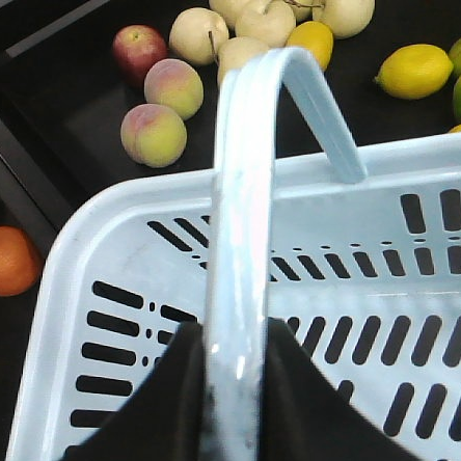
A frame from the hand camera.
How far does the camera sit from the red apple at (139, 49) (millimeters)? 674 mm
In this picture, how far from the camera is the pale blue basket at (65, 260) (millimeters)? 262 mm
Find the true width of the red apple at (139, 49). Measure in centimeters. 6.7 cm
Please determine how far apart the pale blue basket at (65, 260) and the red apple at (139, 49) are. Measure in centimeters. 48.3 cm
